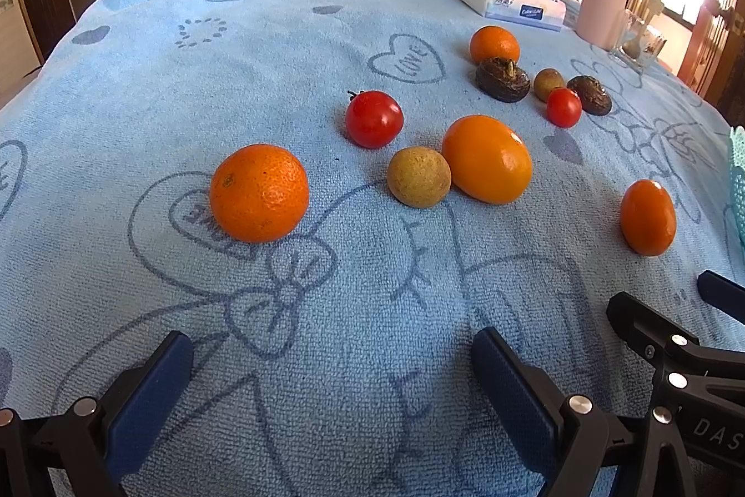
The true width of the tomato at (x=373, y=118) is 3 centimeters.
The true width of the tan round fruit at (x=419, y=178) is 3 centimeters.
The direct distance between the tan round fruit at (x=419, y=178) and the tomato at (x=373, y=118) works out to 4 centimeters.
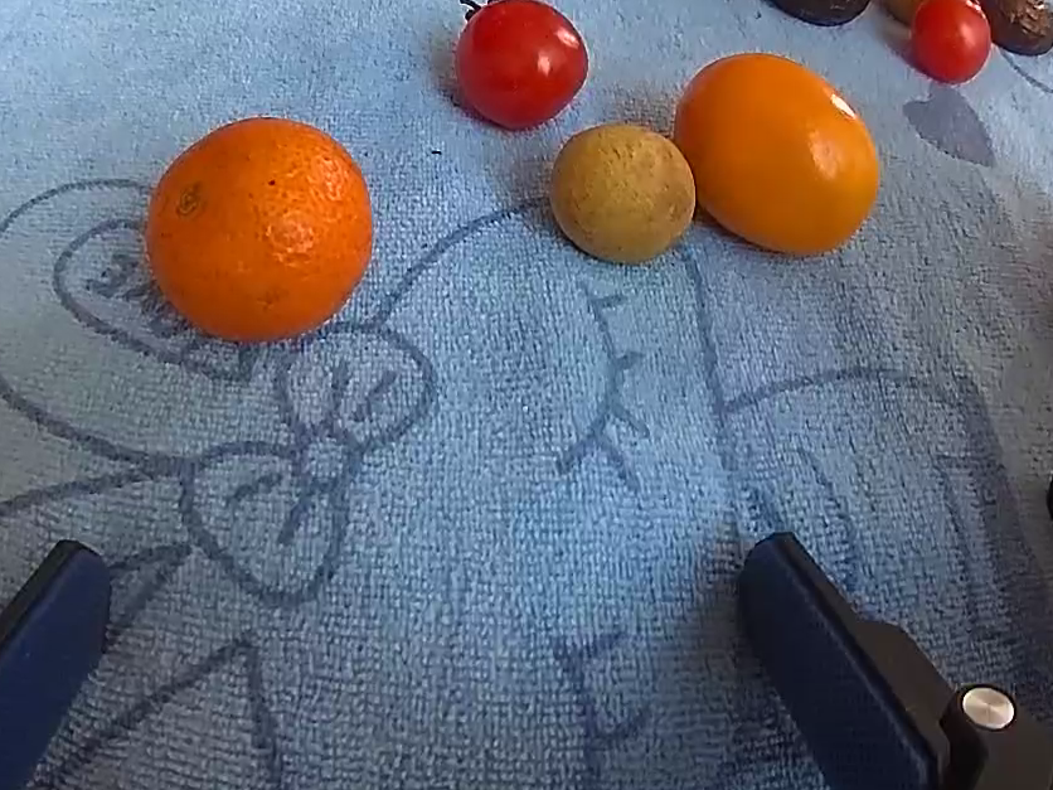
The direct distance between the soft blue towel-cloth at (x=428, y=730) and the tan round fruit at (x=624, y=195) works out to 9 centimeters.
